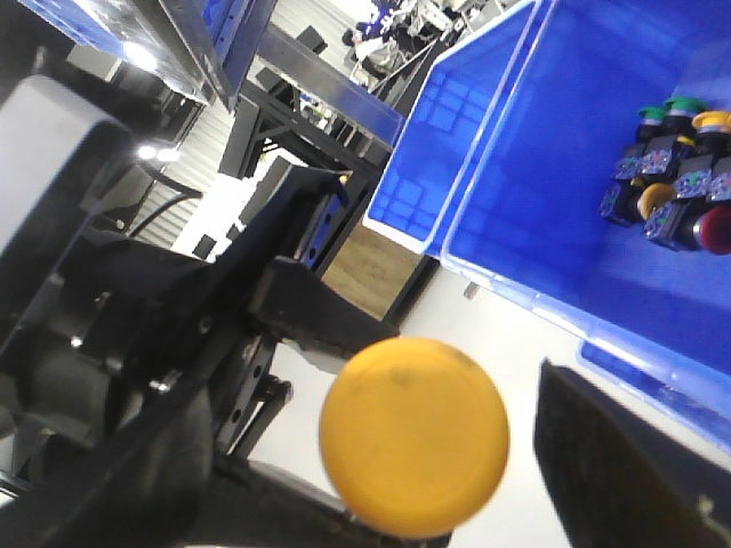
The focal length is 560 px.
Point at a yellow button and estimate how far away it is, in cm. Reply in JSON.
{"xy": [415, 436], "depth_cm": 11.0}
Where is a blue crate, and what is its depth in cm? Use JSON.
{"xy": [529, 234], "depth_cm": 58.7}
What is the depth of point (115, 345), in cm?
14.8
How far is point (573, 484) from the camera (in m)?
0.098
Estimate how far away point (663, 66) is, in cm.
58.7
